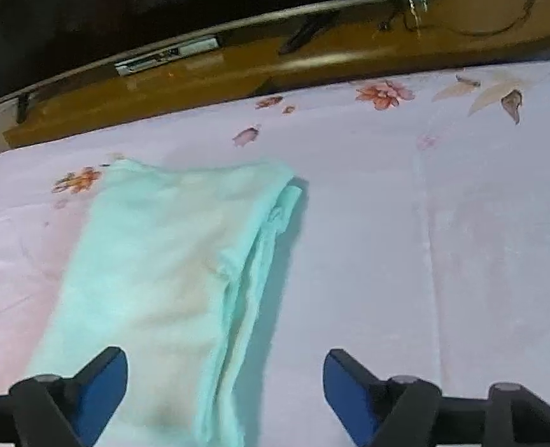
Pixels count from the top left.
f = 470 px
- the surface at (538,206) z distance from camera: 340 mm
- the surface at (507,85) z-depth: 488 mm
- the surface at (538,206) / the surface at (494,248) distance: 62 mm
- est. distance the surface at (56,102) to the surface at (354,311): 1143 mm
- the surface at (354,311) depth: 316 mm
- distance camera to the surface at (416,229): 360 mm
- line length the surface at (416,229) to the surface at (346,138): 160 mm
